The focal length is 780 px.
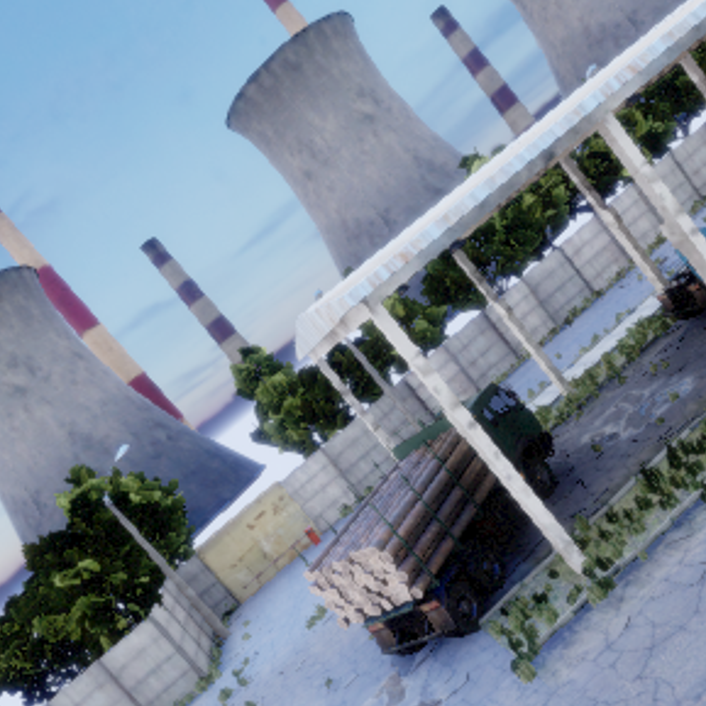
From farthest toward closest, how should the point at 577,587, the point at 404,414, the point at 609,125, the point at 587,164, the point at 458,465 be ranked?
the point at 587,164, the point at 404,414, the point at 458,465, the point at 609,125, the point at 577,587

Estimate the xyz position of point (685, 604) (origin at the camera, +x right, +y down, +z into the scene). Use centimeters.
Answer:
(604, 460, 1367)

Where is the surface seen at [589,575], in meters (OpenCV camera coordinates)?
(5.35, 5.05, 17.06)

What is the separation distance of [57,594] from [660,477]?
98.3 feet

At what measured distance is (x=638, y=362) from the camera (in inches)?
1129

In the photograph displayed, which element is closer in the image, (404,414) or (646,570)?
(646,570)

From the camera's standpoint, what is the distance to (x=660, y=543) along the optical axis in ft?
53.0

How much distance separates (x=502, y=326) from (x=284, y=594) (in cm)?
1950

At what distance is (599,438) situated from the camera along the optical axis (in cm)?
2454

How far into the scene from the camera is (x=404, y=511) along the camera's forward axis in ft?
61.9

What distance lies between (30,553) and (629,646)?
1277 inches

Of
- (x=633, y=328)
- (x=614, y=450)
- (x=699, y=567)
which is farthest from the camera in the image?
(x=633, y=328)

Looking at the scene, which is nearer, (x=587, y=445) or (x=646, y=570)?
(x=646, y=570)

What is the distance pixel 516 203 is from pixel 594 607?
1431 inches

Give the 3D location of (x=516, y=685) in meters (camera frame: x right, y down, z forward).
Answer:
(3.34, 6.79, 15.25)

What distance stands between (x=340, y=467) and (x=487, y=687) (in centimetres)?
2720

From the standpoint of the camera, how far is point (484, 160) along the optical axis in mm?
49495

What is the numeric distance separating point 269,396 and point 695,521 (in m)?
36.8

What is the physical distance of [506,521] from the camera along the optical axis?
68.4ft

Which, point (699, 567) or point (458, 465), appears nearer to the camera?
point (699, 567)

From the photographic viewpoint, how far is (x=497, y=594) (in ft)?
64.6

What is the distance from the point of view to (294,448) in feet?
166

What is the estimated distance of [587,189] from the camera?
32.2m
